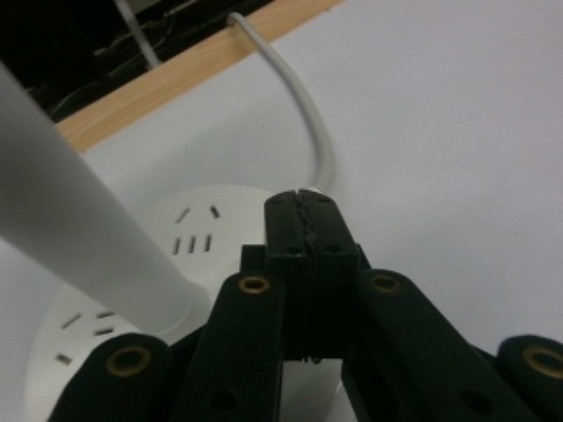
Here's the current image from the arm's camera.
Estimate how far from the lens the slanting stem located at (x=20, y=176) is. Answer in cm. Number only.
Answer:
6.8
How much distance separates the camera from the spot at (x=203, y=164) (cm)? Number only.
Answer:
21.5
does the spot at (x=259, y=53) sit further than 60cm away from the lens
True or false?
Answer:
False.
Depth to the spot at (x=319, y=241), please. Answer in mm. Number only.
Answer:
83
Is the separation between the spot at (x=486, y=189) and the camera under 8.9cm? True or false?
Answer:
False.
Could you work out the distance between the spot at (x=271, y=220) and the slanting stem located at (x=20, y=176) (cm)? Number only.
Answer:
5.3
